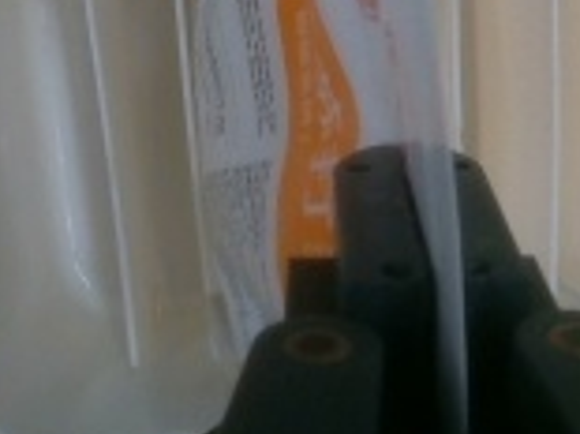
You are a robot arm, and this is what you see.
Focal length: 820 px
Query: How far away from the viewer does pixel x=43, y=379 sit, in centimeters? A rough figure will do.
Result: ~26 cm
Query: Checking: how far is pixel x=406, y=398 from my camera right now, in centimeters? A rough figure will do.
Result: ~8 cm
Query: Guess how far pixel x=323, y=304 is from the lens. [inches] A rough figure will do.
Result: ~3 in
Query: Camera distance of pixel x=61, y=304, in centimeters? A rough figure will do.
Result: ~30 cm
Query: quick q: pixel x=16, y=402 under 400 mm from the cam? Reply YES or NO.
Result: YES
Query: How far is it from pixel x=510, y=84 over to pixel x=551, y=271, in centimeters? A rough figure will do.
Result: ~8 cm
